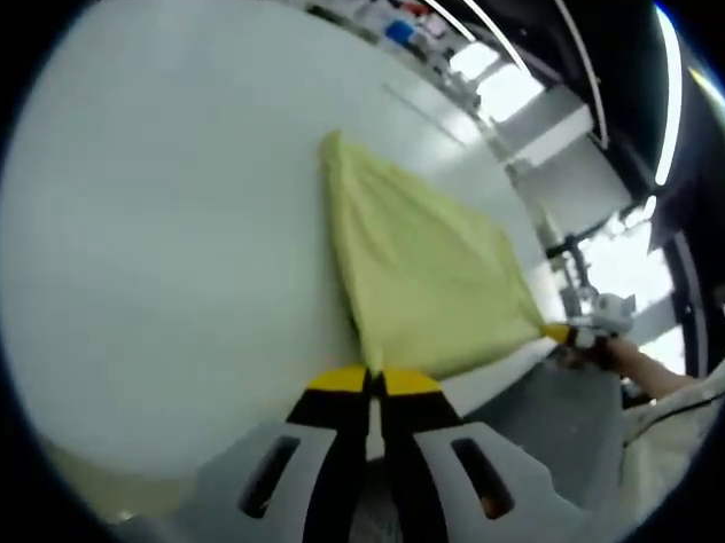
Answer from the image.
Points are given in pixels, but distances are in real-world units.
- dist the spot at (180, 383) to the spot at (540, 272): 76 centimeters
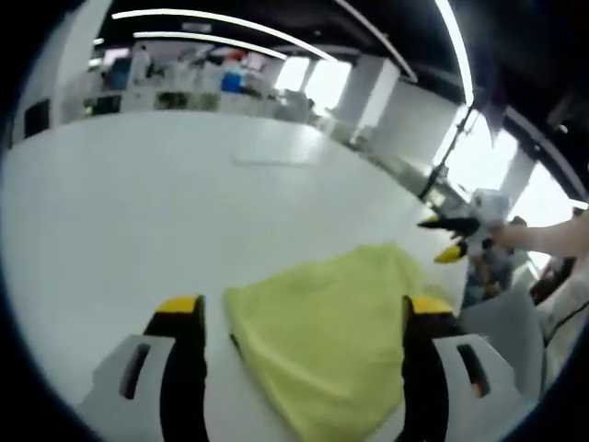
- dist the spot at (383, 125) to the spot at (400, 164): 275 centimeters
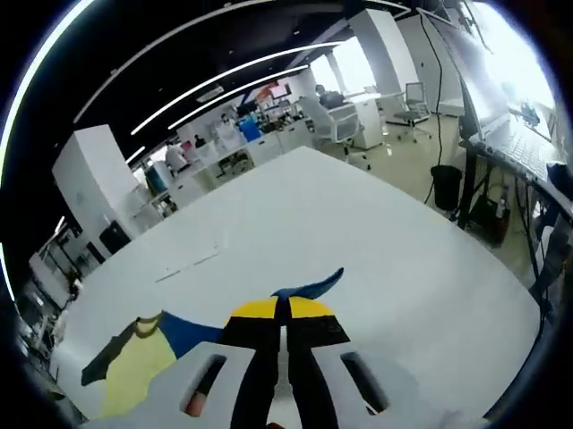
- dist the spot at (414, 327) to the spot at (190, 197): 250 centimeters
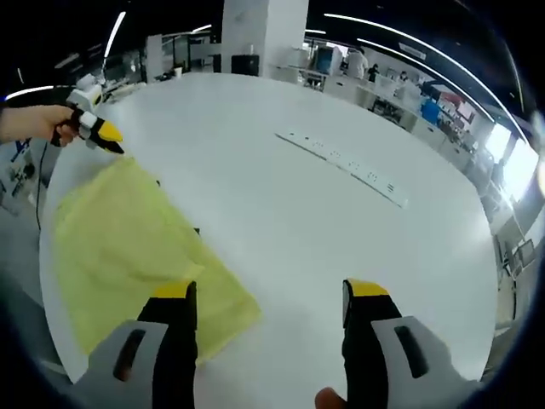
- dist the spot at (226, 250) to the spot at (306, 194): 14 centimeters
